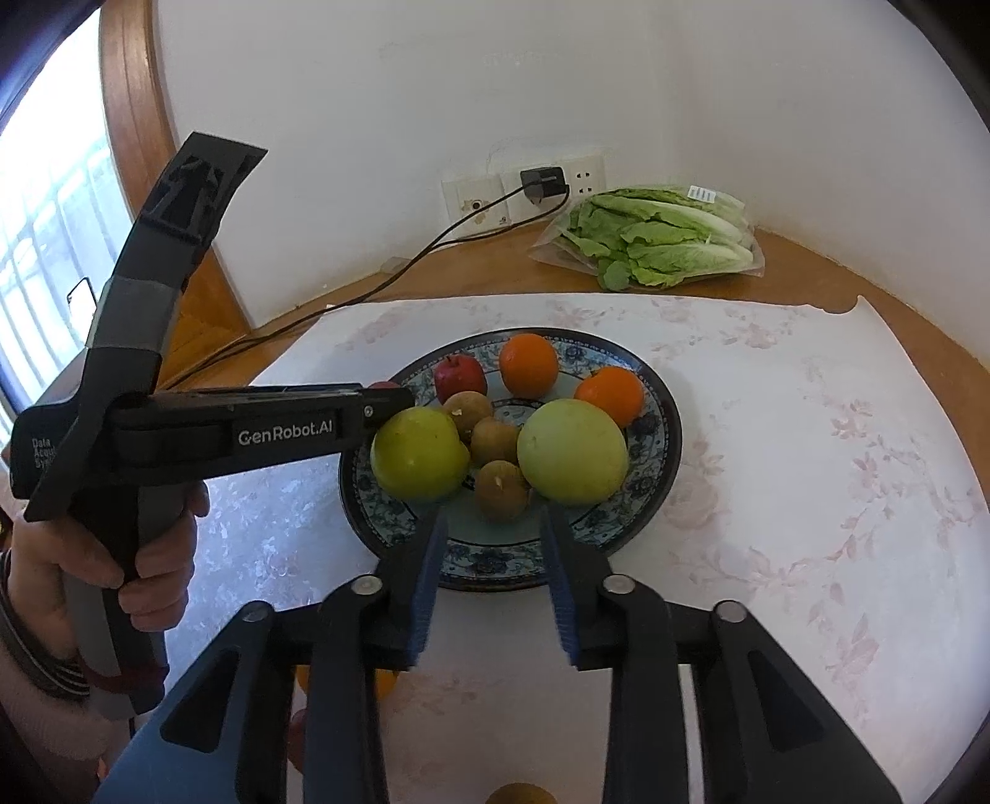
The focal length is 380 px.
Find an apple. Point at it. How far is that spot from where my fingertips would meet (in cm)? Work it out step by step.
Where the fingertips would meet: pixel (498, 518), depth ~ 12.9 cm
Apple: pixel (458, 372), depth ~ 21.0 cm
Ahead = object depth - fingertip depth = 21.0 - 12.9 = 8.1 cm
Right of the fingertips ~ -2.1 cm
Down from the fingertips ~ -5.9 cm
Straight-line distance = sqrt(ahead**2 + right**2 + down**2) = sqrt(8.1**2 + (-2.1)**2 + (-5.9)**2) = 10.2 cm
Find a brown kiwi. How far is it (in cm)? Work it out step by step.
Position in the image: (500, 487)
Opposite edges: (487, 463), (513, 519)
Size in the image = sqrt((513 - 487)**2 + (519 - 463)**2) = 62 px
Physical size ~ 2.6 cm
Depth = focal length * physical size / size in the image = 380 * 2.6 / 62 = 15.9 cm
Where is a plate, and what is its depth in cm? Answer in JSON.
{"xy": [486, 556], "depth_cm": 15.0}
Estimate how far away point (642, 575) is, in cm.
13.7
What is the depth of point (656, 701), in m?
0.043
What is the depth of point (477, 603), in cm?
14.2
